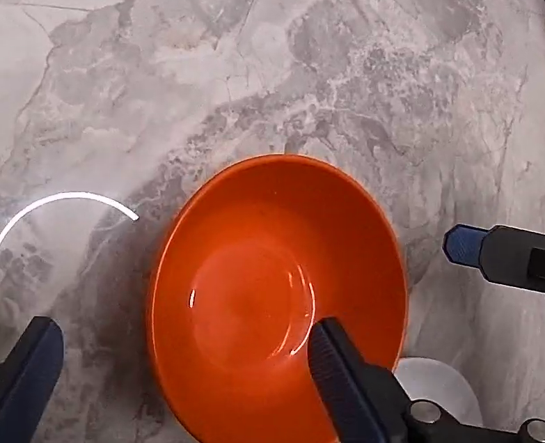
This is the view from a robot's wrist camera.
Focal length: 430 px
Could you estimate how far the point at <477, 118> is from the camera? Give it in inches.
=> About 12.9 inches
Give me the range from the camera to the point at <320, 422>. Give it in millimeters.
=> About 159 millimeters
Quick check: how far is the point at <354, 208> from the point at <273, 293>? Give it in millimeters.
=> About 51 millimeters
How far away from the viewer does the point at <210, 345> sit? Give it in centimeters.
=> About 17.0 centimeters
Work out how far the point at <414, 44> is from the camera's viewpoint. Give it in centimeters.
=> About 29.4 centimeters
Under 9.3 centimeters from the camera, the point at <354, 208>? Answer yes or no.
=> No
